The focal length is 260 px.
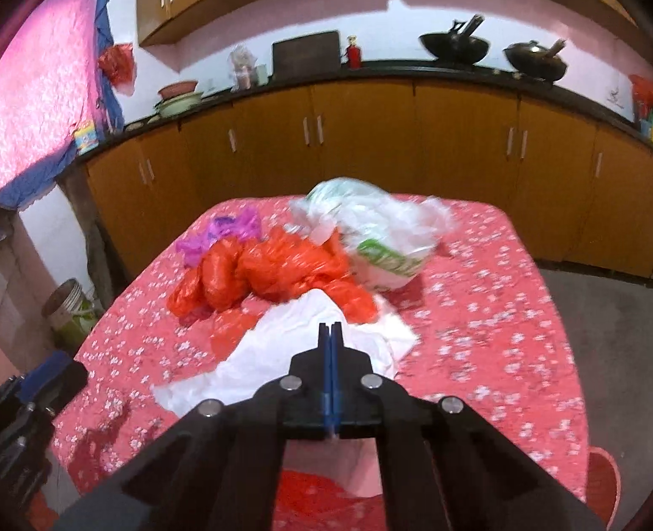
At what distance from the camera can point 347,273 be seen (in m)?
0.207

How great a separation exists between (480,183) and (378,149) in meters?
0.406

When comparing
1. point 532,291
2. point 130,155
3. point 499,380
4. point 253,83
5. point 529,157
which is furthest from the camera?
point 253,83

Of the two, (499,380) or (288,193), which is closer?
(499,380)

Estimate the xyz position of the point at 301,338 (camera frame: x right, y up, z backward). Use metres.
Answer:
(-0.015, -0.044, -0.152)

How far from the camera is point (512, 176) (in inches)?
28.99

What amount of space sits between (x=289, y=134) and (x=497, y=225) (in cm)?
87.6

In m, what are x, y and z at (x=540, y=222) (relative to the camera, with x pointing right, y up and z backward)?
(0.869, 0.177, -0.780)

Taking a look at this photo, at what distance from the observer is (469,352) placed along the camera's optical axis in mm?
181

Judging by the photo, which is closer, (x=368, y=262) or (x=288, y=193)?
(x=368, y=262)

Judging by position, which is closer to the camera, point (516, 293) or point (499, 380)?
point (499, 380)

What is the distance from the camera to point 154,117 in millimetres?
1316

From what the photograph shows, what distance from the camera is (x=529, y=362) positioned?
158 mm

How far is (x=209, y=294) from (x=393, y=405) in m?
0.202

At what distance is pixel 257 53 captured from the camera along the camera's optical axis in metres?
1.179

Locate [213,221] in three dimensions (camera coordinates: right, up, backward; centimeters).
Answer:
(-14.4, 5.6, -30.6)

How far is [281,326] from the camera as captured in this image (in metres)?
0.164

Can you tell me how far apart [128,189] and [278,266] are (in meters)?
1.140

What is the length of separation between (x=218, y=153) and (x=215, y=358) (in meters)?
1.174

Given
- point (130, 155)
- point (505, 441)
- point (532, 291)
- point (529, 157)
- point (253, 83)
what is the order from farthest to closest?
point (253, 83) → point (130, 155) → point (529, 157) → point (532, 291) → point (505, 441)

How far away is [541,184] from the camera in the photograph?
69.6cm

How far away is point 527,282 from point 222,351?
1.029 feet

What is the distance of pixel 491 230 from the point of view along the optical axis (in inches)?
12.29
